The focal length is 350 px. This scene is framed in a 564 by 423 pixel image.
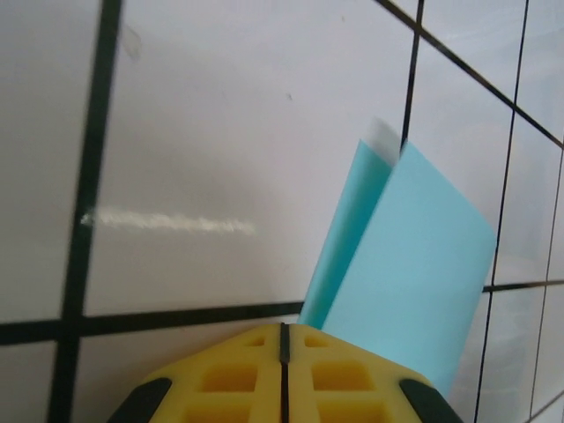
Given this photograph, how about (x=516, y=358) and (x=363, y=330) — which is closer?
(x=363, y=330)

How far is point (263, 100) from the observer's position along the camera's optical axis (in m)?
0.09

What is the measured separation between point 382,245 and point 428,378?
0.07 m

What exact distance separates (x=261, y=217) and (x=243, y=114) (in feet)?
0.09

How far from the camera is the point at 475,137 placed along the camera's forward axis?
0.534 ft

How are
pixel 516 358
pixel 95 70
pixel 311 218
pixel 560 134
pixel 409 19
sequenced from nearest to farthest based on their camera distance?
pixel 95 70 → pixel 311 218 → pixel 409 19 → pixel 516 358 → pixel 560 134

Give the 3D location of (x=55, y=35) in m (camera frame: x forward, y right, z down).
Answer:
(0.060, -0.039, -0.031)

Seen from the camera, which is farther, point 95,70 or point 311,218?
point 311,218

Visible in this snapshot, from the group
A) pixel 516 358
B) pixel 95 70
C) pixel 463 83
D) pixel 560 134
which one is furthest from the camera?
pixel 560 134

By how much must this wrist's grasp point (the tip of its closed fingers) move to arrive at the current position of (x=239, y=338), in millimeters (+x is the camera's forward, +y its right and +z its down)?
(-13, -11, -5)

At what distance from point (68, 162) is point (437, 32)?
0.14 metres

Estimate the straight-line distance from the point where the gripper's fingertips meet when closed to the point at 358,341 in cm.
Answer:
3.7

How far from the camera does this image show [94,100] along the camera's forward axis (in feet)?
0.21

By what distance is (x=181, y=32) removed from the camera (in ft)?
0.24

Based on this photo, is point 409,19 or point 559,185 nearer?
point 409,19

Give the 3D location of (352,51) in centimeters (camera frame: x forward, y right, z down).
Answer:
(10.7, 2.2, -5.0)

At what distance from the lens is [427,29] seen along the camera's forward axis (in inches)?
5.17

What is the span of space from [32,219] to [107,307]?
2.2 cm

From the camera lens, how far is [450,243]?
15.5cm

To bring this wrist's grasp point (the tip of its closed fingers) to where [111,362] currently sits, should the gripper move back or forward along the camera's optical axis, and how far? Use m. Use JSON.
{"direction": "back", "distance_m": 0.024}

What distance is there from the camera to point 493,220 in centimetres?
18.4

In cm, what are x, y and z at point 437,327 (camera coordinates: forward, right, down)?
(15.4, 7.0, 5.1)

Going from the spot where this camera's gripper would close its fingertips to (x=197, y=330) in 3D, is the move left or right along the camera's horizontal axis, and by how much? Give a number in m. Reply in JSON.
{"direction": "left", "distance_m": 0.021}

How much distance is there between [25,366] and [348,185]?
90 mm

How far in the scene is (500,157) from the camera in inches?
7.20

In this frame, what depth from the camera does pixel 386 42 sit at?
11.7 centimetres
